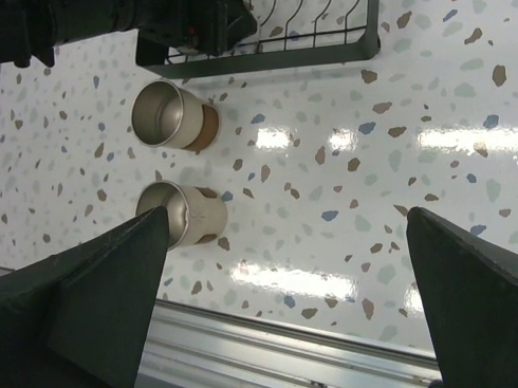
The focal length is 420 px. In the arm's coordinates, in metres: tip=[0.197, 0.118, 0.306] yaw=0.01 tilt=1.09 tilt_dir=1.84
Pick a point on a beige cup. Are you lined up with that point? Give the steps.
Beige cup: pixel (161, 125)
Where the gripper would land if lowered straight down: (418, 226)
Error right in the image ≈ -0.298 m
Error up in the image ≈ 0.124 m
Image right, in the arm's axes = (cos(yaw), sin(yaw)) = (cos(0.01), sin(0.01)) = (1.000, 0.010)
Image up, in the arm's axes = (-sin(yaw), cos(yaw)) = (-0.010, 1.000)
Move = error right * image right + error up * image up = -0.298 * (1.000, 0.010) + 0.124 * (-0.010, 1.000) = (-0.299, 0.121) m
New position = tip + move = (0.197, 0.118) + (-0.299, 0.121) = (-0.102, 0.239) m
Distance to move = sqrt((-0.299)^2 + 0.121^2) = 0.323 m
Lined up (within 0.02 m)? 0.323 >= 0.02, so no
